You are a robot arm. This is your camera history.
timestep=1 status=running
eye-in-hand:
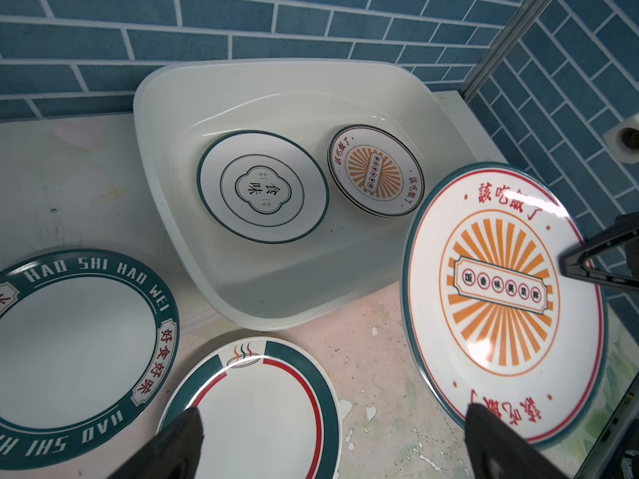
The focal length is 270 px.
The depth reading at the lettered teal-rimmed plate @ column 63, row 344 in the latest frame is 27 cm.
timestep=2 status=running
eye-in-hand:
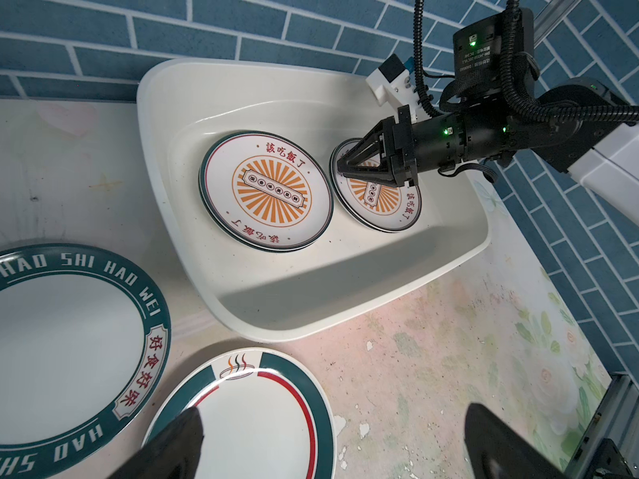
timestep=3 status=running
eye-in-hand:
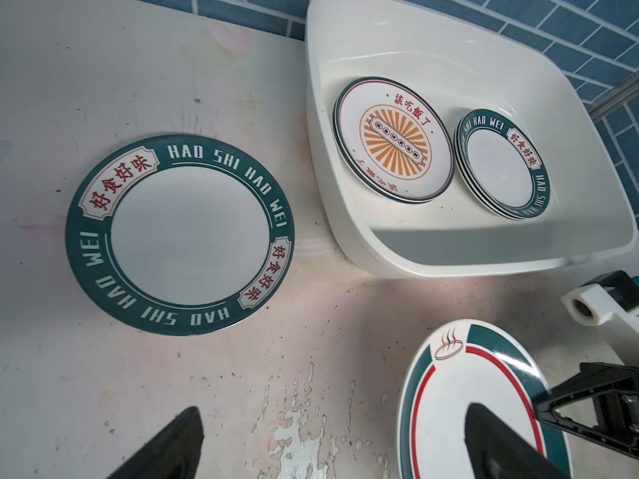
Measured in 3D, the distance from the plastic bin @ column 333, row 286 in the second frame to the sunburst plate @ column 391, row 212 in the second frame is 17 cm.
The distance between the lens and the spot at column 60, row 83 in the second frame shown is 36 cm.
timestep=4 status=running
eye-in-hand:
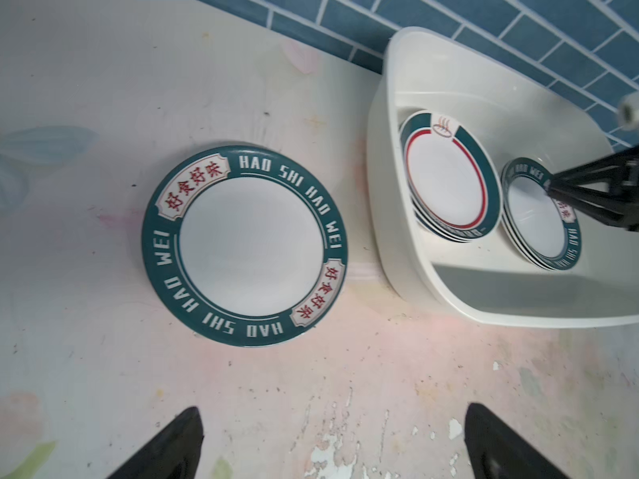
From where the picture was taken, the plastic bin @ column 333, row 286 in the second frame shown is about 37 cm away.
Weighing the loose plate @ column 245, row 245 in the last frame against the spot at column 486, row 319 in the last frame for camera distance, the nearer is the spot at column 486, row 319 in the last frame.
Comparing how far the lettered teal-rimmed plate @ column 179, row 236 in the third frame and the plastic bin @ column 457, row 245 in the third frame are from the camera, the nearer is the lettered teal-rimmed plate.
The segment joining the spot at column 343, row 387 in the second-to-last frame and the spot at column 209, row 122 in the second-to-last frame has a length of 30 cm.
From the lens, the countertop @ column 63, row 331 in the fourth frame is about 20 cm away.
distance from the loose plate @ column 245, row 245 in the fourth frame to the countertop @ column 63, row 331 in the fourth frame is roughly 14 cm
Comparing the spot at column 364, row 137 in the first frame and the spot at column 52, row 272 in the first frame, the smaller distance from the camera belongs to the spot at column 52, row 272 in the first frame.
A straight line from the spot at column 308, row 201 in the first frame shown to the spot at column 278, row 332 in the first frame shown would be 18 cm long.
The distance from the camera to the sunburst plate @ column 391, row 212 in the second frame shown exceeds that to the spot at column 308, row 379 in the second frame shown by 17 cm.
